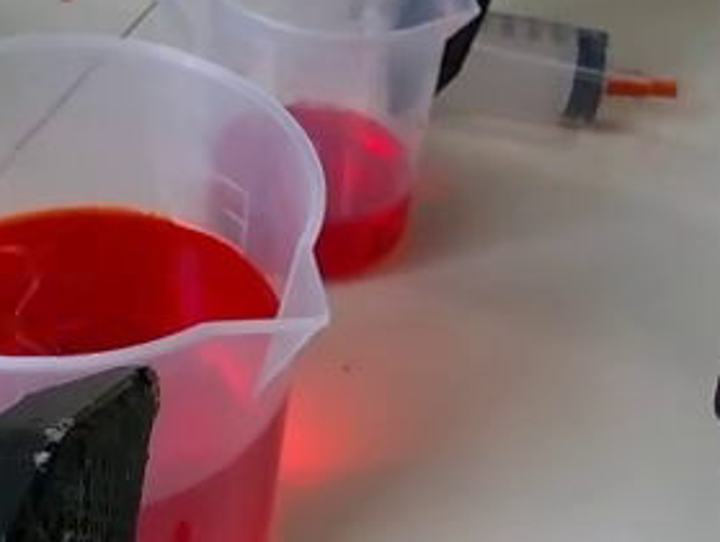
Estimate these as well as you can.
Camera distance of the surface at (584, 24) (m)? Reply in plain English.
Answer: The distance between the lens and the surface at (584, 24) is 0.471 m.
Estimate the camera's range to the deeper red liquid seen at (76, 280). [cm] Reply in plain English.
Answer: The depth of the deeper red liquid seen at (76, 280) is 23.3 cm.
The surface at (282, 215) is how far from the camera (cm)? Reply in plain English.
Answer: In camera coordinates, the surface at (282, 215) has a depth of 21.0 cm.
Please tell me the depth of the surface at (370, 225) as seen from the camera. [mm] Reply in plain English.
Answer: The camera is separated from the surface at (370, 225) by 316 mm.
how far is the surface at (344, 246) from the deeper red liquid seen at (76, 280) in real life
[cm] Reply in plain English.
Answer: The distance of the deeper red liquid seen at (76, 280) from the surface at (344, 246) is about 10.2 cm.
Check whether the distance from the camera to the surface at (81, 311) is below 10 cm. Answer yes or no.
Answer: No
